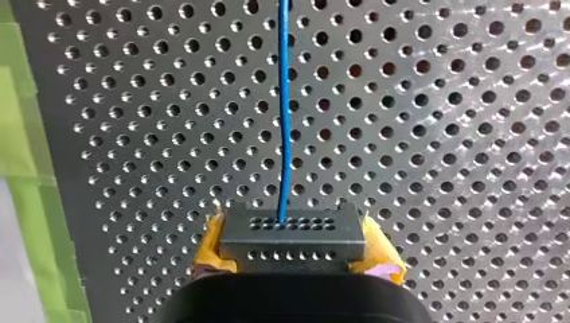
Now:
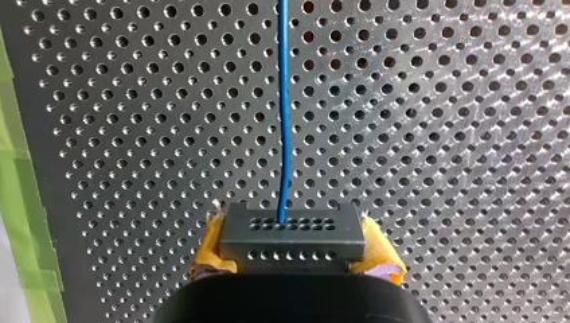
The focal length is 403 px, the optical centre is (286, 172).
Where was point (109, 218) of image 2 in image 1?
[144, 253]
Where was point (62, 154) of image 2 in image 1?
[92, 179]
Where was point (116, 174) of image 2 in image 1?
[152, 202]
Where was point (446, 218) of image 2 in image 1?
[549, 256]
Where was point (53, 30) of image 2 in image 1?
[82, 37]
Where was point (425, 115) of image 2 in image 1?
[530, 131]
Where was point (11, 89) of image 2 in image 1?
[35, 106]
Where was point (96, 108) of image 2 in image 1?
[131, 127]
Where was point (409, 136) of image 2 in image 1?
[507, 157]
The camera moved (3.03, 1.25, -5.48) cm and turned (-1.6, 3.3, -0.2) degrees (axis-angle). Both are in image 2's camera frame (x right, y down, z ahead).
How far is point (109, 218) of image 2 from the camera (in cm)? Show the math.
In image 1: (144, 253)
Lens distortion: small
Without the rotation = (144, 253) rotated by (1.6, -3.3, 0.2) degrees = (118, 242)
Parallax in y = 242 - 218 = 24 px
Pixels from centre = 242 - 172 = 70 px
Depth = (focal length * move down - pixels from centre * move ahead) / parallax = (403 * 1.25 - 70 * (-5.48)) / 24 = (503.75 - (-383.6)) / 24 = 887.35 / 24 = 37.0 cm
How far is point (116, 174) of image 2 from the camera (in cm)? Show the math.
In image 1: (152, 202)
Lens distortion: small
Without the rotation = (152, 202) rotated by (1.6, -3.3, 0.2) degrees = (126, 191)
Parallax in y = 191 - 174 = 17 px
Pixels from centre = 191 - 172 = 19 px
Depth = (focal length * move down - pixels from centre * move ahead) / parallax = (403 * 1.25 - 19 * (-5.48)) / 17 = (503.75 - (-104.12)) / 17 = 607.87 / 17 = 35.8 cm
